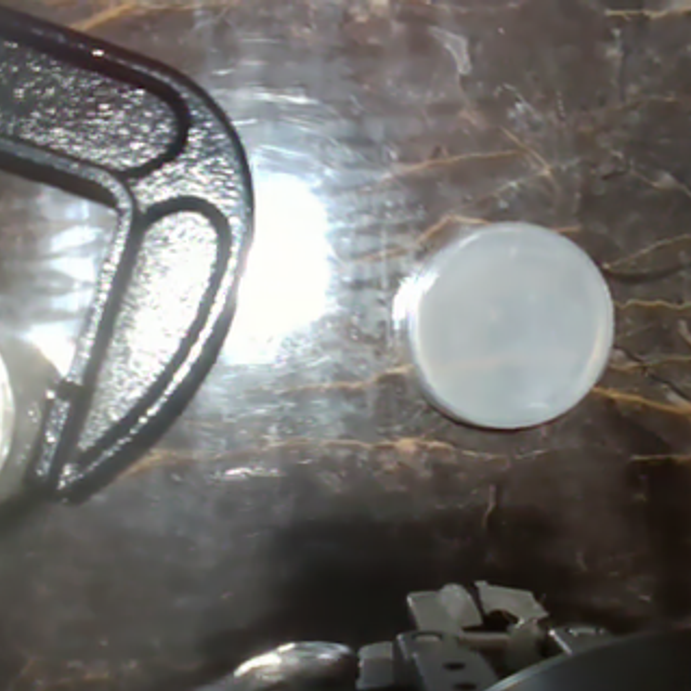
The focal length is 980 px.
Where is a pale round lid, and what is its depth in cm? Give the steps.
Position in the image: (505, 302)
Opposite edges: (412, 358), (610, 293)
Size in pixels = √((610 − 412)² + (358 − 293)²) = 208 px
Real size ≈ 6.4 cm
Distance = focal length × real size ÷ size in pixels = 980 × 6.4 ÷ 208 = 30.2 cm
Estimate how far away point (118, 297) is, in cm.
30.0
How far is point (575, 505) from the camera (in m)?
0.321
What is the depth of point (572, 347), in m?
0.305
